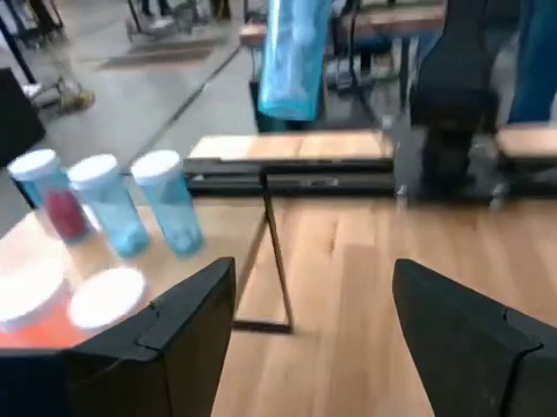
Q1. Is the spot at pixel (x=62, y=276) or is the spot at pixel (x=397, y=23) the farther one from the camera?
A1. the spot at pixel (x=397, y=23)

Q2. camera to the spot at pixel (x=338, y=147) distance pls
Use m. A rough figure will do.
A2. approx. 0.6 m

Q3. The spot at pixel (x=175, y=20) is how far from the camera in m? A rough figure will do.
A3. approx. 5.0 m

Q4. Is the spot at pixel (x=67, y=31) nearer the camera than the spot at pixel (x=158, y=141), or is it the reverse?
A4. the spot at pixel (x=158, y=141)

